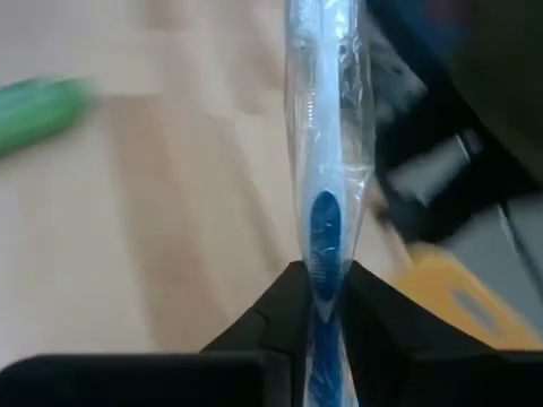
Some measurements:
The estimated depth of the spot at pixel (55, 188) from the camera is 26.3 centimetres.
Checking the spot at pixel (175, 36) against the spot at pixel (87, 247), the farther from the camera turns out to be the spot at pixel (175, 36).
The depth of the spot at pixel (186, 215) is 28.7 centimetres.
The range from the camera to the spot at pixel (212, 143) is 32.5 centimetres.
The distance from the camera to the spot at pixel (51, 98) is 26.1 centimetres.
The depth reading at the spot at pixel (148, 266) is 26.1 centimetres.
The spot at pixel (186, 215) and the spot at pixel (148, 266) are 4.8 centimetres apart.
